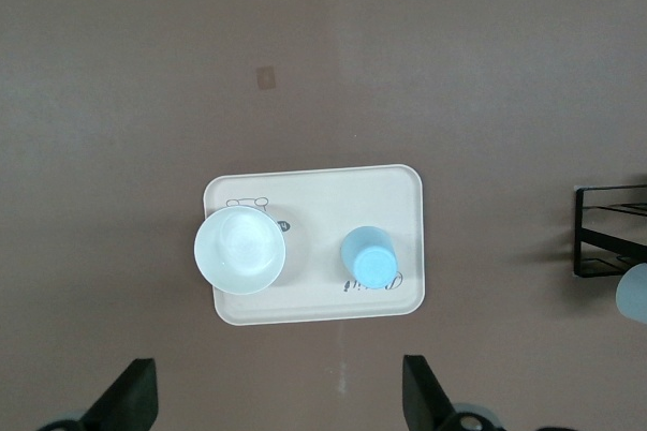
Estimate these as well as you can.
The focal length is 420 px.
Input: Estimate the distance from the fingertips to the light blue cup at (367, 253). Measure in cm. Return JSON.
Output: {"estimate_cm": 35.5}
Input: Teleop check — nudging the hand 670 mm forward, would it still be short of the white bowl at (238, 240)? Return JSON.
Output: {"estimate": false}
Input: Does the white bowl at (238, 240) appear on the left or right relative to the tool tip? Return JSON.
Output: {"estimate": "left"}
